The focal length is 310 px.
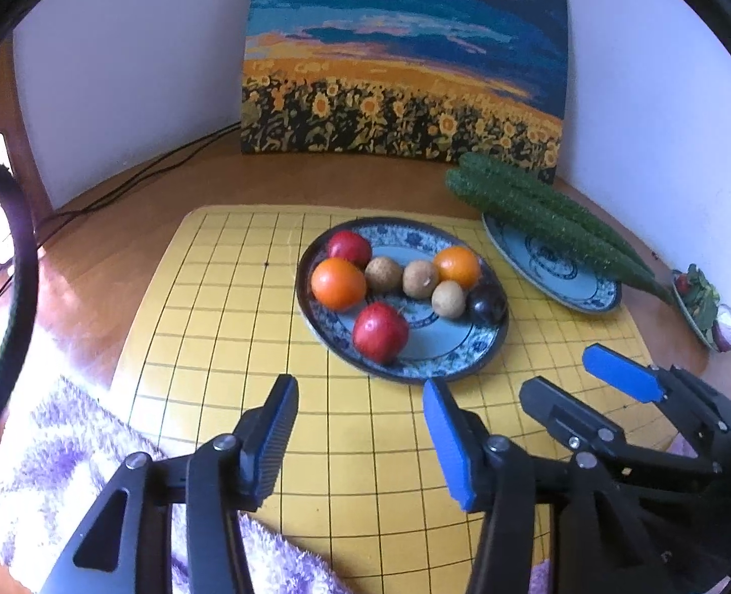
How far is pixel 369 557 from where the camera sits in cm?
11.0

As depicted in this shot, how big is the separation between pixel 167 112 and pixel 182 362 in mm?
376

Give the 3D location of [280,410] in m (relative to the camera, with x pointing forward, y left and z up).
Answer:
(0.093, 0.027, -0.037)

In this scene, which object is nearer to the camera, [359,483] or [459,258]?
[359,483]

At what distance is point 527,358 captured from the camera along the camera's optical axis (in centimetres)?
20.0

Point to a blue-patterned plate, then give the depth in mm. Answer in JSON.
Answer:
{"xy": [452, 362], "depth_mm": 181}

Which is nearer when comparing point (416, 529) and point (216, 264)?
point (416, 529)

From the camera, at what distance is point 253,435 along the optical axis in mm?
77

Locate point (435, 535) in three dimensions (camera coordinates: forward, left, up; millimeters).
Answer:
(120, -36, -120)

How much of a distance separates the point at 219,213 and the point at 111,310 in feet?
0.437

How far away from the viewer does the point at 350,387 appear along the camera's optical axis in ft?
0.562

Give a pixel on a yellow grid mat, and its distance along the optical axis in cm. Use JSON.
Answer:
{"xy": [230, 311], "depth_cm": 19.2}

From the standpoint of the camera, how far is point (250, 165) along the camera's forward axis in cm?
33.6

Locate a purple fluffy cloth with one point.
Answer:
(69, 463)

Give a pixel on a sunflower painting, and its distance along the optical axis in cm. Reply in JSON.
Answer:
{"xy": [407, 59], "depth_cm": 31.8}

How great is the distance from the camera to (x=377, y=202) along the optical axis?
307mm

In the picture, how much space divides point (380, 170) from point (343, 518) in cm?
35.5

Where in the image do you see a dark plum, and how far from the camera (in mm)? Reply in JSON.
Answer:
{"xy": [486, 304], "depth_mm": 189}

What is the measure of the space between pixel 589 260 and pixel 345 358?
0.836 feet

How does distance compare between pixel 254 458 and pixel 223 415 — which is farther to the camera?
pixel 223 415

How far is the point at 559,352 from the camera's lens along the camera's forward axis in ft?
0.680

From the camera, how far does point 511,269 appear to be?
0.262 m
